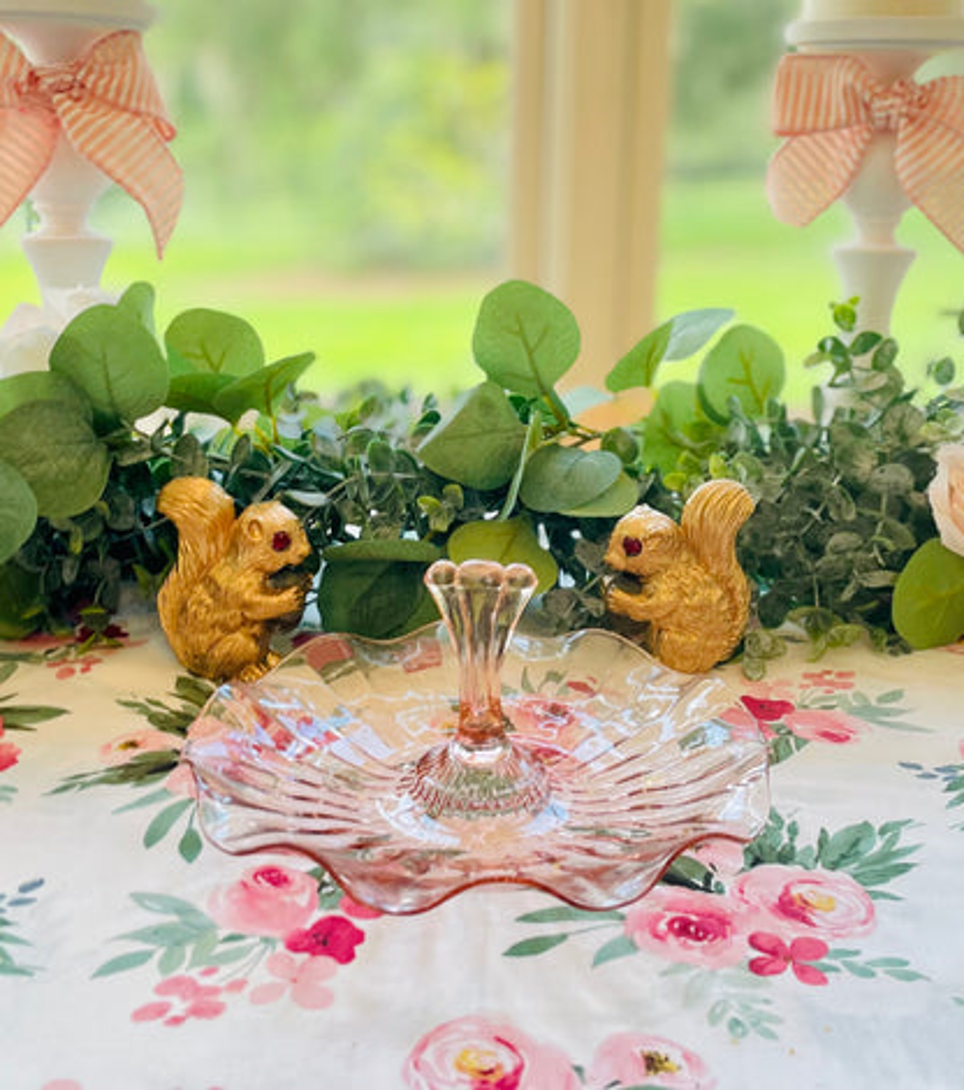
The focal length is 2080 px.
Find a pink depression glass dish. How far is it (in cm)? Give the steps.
Location: (478, 757)
Edge pixels: (186, 752), (765, 761)
Size in the image = √((765 − 186)² + (761 − 752)²) = 579 px
Real size ≈ 25.5 cm
Depth = focal length × real size ÷ size in the image = 2080 × 25.5 ÷ 579 = 91.6 cm
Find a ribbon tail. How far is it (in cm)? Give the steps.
Location: (130, 161)
Edge pixels: (84, 105), (177, 219)
Size in the image = √((177 − 84)² + (219 − 105)²) = 147 px
Real size ≈ 8.5 cm
Depth = focal length × real size ÷ size in the image = 2080 × 8.5 ÷ 147 = 120.3 cm
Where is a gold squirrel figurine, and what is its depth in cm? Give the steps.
Location: (230, 580)
Edge pixels: (218, 485), (235, 678)
Size in the image = √((235 − 218)² + (678 − 485)²) = 194 px
Real size ≈ 9.8 cm
Depth = focal length × real size ÷ size in the image = 2080 × 9.8 ÷ 194 = 105.1 cm
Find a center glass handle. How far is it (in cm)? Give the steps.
Location: (480, 701)
Edge pixels: (478, 817), (480, 562)
Size in the image = √((480 − 478)² + (817 − 562)²) = 255 px
Real size ≈ 11.1 cm
Depth = focal length × real size ÷ size in the image = 2080 × 11.1 ÷ 255 = 90.5 cm
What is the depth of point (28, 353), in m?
1.088
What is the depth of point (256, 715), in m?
0.949
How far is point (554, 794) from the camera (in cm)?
91.6
